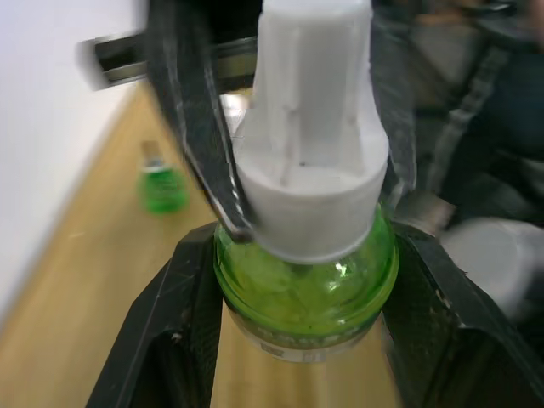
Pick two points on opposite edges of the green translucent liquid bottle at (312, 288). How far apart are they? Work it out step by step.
Actual size: about 3.6 cm
Opposite edges: (226, 300), (395, 278)
Apparent size = sqrt((395 - 226)^2 + (300 - 278)^2) = 170 px
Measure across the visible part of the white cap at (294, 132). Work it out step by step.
Actual size: about 2.4 cm
Opposite edges: (236, 132), (383, 132)
Apparent size = 383 - 236 = 147 px
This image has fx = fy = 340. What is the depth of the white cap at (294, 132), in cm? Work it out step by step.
Distance from the camera = focal length * actual size / apparent size = 340 * 2.4 / 147 = 5.6 cm
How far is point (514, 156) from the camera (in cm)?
85.6
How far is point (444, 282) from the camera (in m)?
0.063
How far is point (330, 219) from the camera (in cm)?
5.4
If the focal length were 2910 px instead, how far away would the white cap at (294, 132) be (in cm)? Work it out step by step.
Distance from the camera = focal length * actual size / apparent size = 2910 * 2.4 / 147 = 47.5 cm
